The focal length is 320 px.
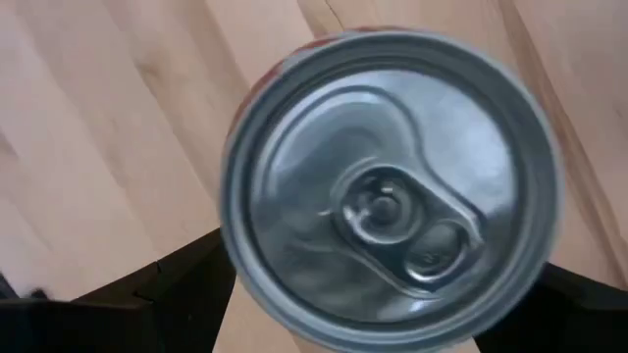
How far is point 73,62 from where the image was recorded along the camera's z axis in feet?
0.57

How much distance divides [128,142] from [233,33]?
0.278ft

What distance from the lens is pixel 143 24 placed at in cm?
16.7

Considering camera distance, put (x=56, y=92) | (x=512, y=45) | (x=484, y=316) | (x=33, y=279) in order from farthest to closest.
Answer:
(x=33, y=279)
(x=56, y=92)
(x=512, y=45)
(x=484, y=316)

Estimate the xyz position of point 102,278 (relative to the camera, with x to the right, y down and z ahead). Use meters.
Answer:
(-0.130, 0.062, 0.196)

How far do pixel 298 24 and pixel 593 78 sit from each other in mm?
147

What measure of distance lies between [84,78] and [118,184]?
6.1 cm

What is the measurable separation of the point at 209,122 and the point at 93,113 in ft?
0.22

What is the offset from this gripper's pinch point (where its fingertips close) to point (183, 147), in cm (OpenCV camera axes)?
(-8.3, -3.6, 6.8)

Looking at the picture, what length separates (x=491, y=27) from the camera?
0.507ft

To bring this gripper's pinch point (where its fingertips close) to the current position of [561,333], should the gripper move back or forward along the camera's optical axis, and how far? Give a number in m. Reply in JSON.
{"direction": "back", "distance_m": 0.049}

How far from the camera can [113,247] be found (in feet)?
0.63

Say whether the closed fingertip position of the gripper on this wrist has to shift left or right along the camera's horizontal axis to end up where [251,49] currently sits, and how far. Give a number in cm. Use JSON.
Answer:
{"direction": "left", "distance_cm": 4.2}

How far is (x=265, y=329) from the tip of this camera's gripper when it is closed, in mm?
118

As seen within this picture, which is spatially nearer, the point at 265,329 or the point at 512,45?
the point at 512,45

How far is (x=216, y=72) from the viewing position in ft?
0.55

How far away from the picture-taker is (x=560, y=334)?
0.198 feet

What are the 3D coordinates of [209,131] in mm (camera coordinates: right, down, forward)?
(-56, -26, 175)

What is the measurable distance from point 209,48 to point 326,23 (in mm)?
62

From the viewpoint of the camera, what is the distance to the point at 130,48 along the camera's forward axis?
0.559 ft

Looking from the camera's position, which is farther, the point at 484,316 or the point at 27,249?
the point at 27,249

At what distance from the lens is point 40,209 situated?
19.1cm

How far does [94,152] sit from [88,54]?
0.176 feet

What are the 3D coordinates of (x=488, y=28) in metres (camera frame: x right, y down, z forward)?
(0.086, -0.073, 0.155)

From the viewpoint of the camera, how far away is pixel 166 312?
2.50 inches

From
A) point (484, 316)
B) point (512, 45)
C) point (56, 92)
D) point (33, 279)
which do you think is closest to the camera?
point (484, 316)

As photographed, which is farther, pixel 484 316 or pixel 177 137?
pixel 177 137
